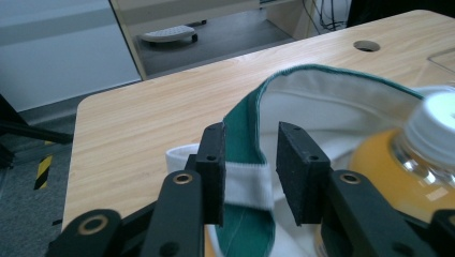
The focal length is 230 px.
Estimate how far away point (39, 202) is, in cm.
95.2
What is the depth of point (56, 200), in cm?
95.3
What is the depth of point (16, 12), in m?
1.011
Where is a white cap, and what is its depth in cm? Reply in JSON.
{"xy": [430, 125], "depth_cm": 9.4}
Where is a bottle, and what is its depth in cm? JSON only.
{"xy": [404, 157], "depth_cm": 10.9}
